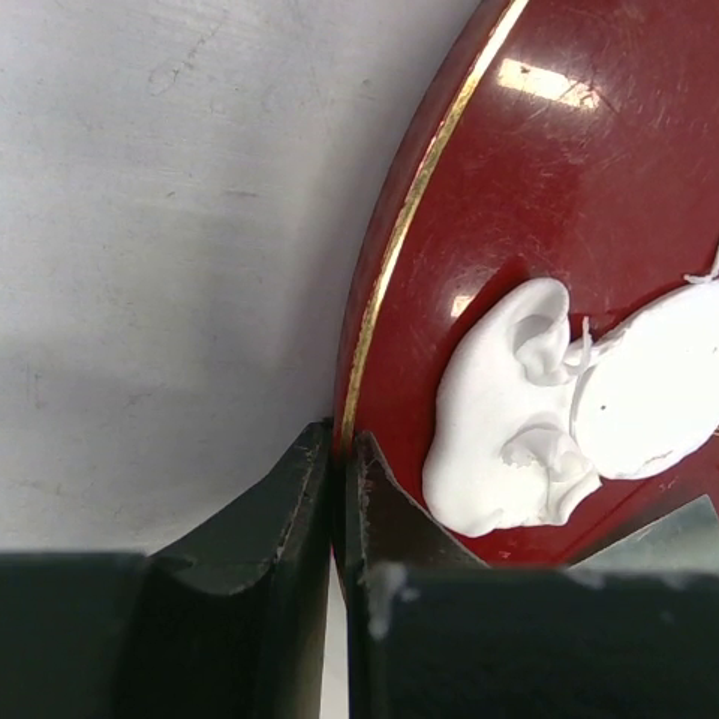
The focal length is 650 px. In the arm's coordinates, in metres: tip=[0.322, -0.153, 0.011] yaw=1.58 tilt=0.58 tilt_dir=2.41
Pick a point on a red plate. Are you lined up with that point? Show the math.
Red plate: at (611, 116)
Going straight down, the gripper lands at: (339, 438)
Error right in the image ≈ 0.061 m
Error up in the image ≈ 0.069 m
Image right, in the arm's axes = (cos(yaw), sin(yaw)) = (cos(1.58), sin(1.58)) = (-0.009, 1.000)
Image up, in the arm's axes = (-sin(yaw), cos(yaw)) = (-1.000, -0.009)
Move = error right * image right + error up * image up = 0.061 * (-0.009, 1.000) + 0.069 * (-1.000, -0.009) = (-0.070, 0.060) m
New position = tip + move = (0.322, -0.153) + (-0.070, 0.060) = (0.252, -0.093) m
Length of the move = sqrt((-0.070)^2 + 0.060^2) = 0.092 m
Lined up (within 0.02 m)? 0.092 >= 0.02, so no
